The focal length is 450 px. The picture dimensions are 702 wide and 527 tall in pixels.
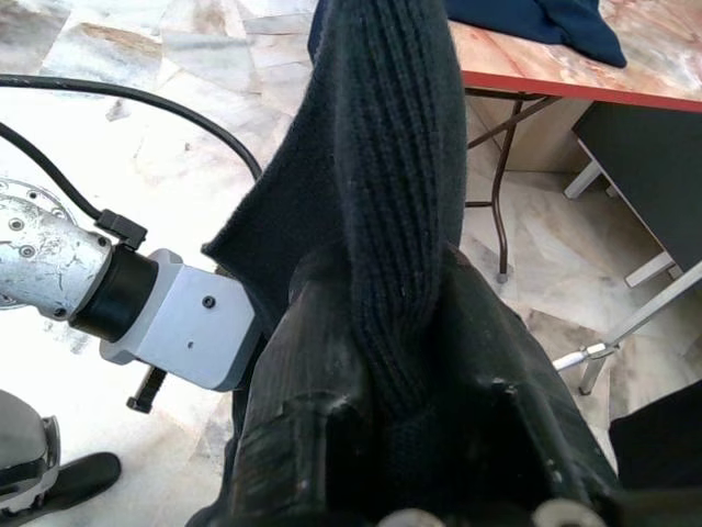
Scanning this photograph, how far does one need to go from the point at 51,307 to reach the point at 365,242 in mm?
231

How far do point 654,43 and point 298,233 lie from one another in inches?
35.34

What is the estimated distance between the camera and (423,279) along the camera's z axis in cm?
6.3

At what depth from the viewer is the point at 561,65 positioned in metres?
0.628

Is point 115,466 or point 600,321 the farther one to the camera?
point 600,321

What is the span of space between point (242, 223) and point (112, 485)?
2.841ft

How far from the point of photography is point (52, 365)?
84.9 cm

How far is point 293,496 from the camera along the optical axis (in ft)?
0.200

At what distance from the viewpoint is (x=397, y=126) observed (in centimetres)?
6.1

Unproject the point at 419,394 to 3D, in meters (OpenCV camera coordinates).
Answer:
(0.010, 0.020, 0.063)

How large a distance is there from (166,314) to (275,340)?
19.1cm

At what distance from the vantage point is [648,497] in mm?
61

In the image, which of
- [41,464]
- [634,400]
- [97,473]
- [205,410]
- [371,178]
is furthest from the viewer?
[634,400]

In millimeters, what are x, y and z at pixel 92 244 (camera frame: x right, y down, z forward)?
(-137, -6, 236)

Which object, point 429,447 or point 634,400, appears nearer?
point 429,447

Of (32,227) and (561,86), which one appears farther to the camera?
(561,86)

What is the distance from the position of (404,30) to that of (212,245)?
0.087 meters

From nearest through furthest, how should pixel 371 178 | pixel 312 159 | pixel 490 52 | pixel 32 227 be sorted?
pixel 371 178
pixel 312 159
pixel 32 227
pixel 490 52

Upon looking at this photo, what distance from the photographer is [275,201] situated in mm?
108

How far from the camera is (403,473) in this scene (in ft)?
0.204

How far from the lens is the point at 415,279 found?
6.2 cm

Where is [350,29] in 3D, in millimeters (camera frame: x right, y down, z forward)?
(0, -31, 61)
